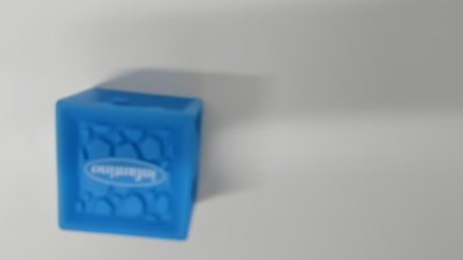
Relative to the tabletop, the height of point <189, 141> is 5.1cm.
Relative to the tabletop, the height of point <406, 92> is 0.0cm.
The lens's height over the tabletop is 26.5cm.
